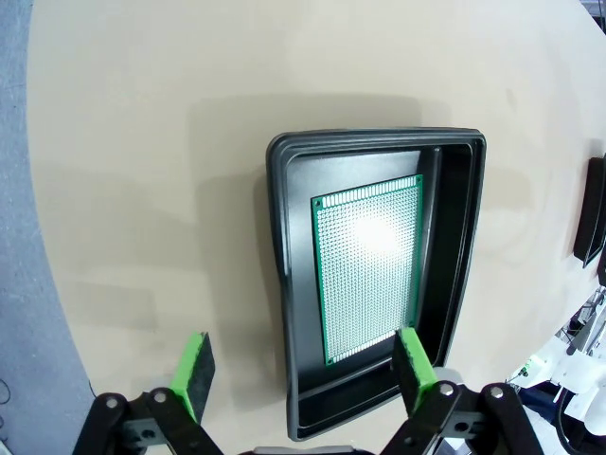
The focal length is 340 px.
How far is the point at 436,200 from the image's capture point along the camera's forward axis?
8.60 inches

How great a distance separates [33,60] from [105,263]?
9.7 centimetres

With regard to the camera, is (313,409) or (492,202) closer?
(313,409)

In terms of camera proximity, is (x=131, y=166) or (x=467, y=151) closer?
(x=131, y=166)

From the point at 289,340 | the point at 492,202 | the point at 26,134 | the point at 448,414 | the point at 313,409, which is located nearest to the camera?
the point at 448,414

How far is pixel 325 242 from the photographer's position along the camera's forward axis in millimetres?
190

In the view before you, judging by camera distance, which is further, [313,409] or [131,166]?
[313,409]

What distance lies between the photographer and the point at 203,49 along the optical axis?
0.426ft

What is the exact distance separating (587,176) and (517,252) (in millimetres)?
246

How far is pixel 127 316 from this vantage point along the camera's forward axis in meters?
0.151

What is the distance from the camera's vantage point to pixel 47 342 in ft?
2.851

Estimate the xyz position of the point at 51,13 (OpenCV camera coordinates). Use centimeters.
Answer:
(-10.5, -9.1, 9.2)

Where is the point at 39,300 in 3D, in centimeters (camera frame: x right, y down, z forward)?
(-81.9, 21.2, 82.3)

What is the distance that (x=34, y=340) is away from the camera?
0.832 meters

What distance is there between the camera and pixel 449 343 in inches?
9.33

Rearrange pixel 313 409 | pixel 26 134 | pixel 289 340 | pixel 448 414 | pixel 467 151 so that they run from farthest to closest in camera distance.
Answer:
pixel 313 409 > pixel 467 151 > pixel 289 340 > pixel 26 134 > pixel 448 414

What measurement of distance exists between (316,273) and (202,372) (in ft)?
0.298

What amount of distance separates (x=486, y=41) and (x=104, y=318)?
309 millimetres

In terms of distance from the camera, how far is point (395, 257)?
221mm

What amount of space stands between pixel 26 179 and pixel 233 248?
0.905 meters

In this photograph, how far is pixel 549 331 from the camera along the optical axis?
50.8cm

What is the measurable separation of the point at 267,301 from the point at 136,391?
3.69 inches

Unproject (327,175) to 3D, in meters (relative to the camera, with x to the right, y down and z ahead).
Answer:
(0.013, -0.030, 0.178)
